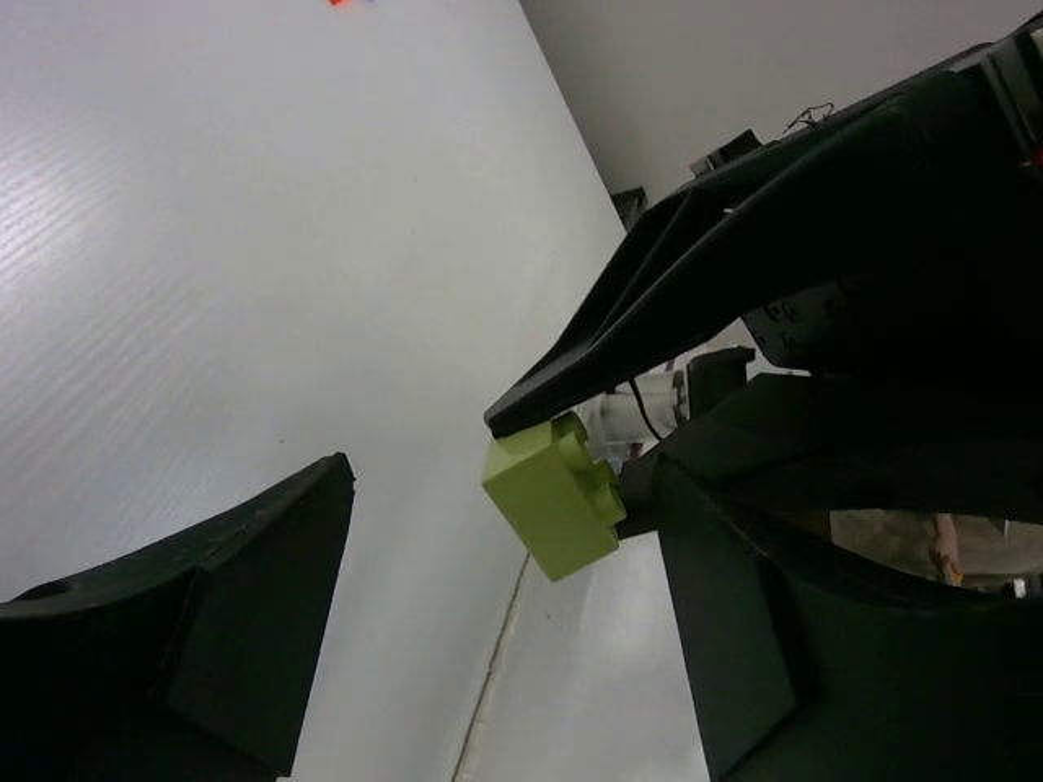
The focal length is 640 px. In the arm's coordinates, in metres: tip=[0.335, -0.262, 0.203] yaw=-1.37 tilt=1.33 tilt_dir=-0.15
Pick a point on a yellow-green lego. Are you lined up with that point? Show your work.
Yellow-green lego: at (556, 496)
Going straight down, the gripper lands at: (498, 471)
Error right in the image ~ 0.008 m
Error up in the image ~ -0.007 m
Image right, in the arm's axes = (cos(yaw), sin(yaw)) = (cos(-1.37), sin(-1.37)) = (0.199, -0.980)
Image up, in the arm's axes = (-sin(yaw), cos(yaw)) = (0.980, 0.199)
Move = error right * image right + error up * image up = 0.008 * (0.199, -0.980) + (-0.007) * (0.980, 0.199) = (-0.005, -0.009) m
Target = tip + move = (0.335, -0.262) + (-0.005, -0.009) = (0.330, -0.271) m
Distance to move = sqrt((-0.005)**2 + (-0.009)**2) = 0.010 m
Lined up (within 0.02 m)? 0.010 < 0.02, so yes
